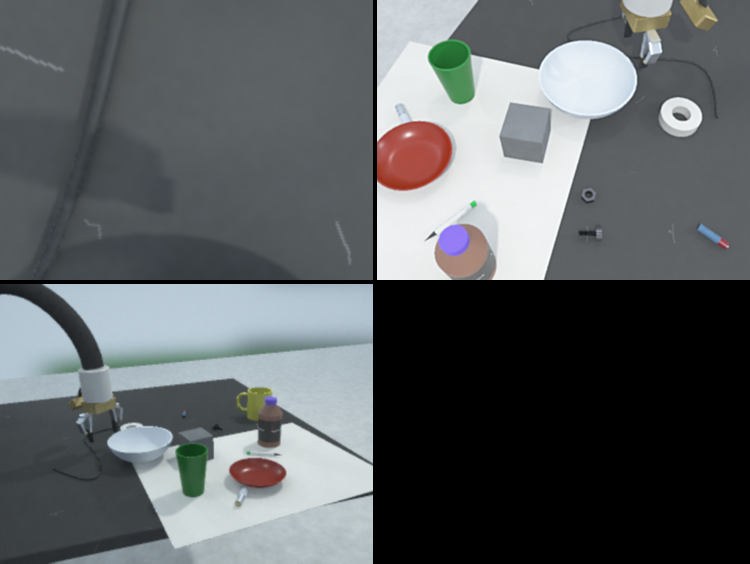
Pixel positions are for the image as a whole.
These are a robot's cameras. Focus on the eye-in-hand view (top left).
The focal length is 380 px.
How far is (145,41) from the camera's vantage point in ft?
0.35

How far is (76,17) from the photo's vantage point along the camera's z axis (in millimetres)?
105

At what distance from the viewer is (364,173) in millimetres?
126

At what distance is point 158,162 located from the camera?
0.404ft

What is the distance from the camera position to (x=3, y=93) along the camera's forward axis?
0.369 feet

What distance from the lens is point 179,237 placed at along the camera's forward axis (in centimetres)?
13.6

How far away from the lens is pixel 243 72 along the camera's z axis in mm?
112

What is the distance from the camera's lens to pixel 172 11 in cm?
10.5

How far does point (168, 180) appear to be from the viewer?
126mm
